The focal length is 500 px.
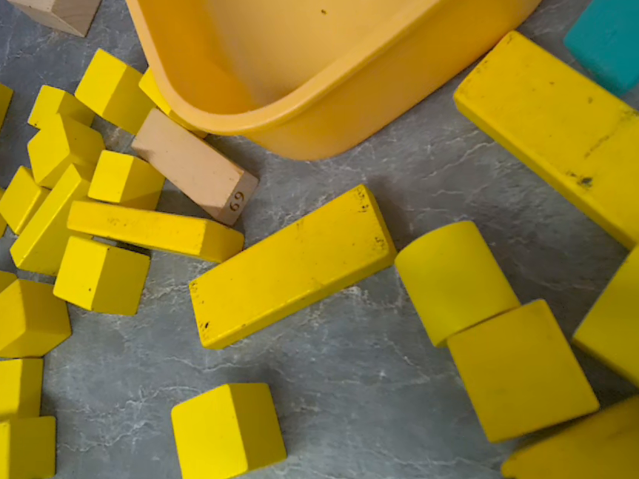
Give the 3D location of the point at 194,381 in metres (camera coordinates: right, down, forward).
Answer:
(-0.059, 0.061, 0.227)

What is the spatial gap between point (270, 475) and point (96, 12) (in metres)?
0.29

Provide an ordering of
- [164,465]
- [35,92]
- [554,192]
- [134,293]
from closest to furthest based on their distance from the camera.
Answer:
1. [554,192]
2. [164,465]
3. [134,293]
4. [35,92]

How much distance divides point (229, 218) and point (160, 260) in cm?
4.8

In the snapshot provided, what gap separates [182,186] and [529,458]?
17.2 cm

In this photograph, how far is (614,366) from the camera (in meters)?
0.14

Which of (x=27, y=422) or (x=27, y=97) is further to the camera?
(x=27, y=97)

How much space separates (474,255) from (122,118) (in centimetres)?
19.4

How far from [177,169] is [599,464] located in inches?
7.62

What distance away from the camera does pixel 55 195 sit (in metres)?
0.25

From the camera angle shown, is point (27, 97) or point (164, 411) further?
point (27, 97)

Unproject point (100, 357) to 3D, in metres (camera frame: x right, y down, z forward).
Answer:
(-0.117, 0.058, 0.253)

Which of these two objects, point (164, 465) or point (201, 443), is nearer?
point (201, 443)

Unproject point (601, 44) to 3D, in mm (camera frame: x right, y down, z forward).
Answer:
(95, -62, 181)

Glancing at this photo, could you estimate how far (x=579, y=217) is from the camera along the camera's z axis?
180mm

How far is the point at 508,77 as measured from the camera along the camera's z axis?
183 mm

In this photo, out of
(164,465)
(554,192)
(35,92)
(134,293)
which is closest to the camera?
(554,192)

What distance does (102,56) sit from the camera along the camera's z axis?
26.0 centimetres

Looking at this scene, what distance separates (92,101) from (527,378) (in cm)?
23.5

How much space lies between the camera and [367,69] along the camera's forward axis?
16.0 cm

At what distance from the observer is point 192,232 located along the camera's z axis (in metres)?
0.21

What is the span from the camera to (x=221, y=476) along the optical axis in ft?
0.59

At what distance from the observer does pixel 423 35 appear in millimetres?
160
